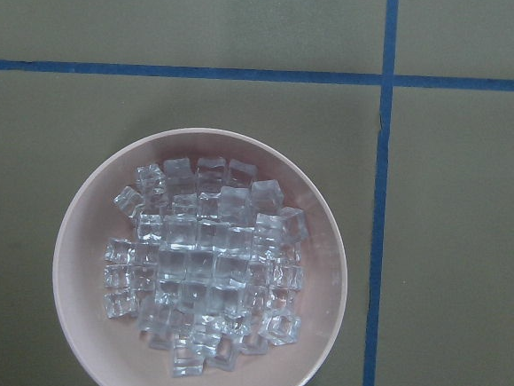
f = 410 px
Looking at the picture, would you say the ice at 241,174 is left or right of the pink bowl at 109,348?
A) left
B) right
B

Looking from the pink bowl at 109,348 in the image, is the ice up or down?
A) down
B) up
B

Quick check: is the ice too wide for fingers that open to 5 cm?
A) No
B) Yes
A

